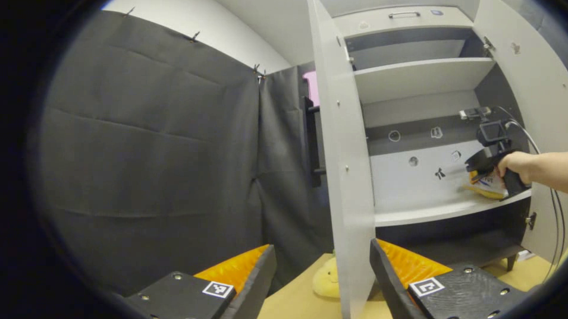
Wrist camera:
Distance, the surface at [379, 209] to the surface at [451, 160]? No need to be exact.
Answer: Around 39 cm.
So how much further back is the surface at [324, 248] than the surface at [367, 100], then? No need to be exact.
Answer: Around 42 cm.
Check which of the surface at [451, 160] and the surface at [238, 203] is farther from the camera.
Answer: The surface at [238, 203].
